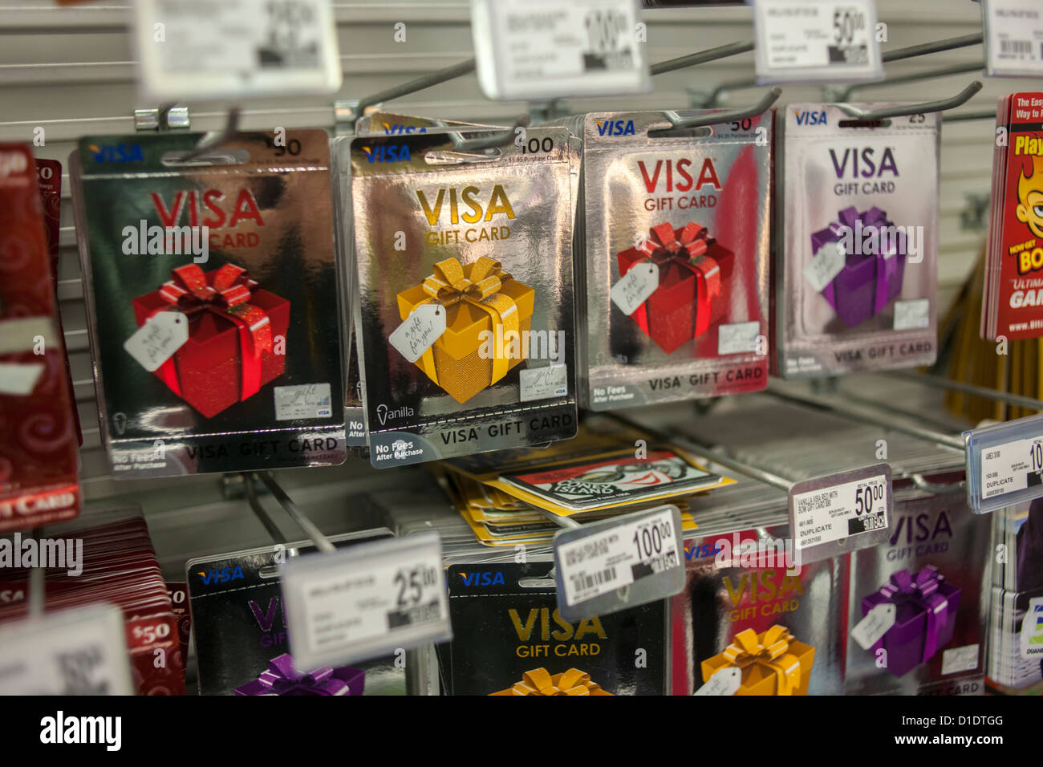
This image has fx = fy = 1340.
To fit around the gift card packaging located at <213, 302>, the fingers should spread 10 cm.
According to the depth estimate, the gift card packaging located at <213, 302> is 53 cm from the camera.
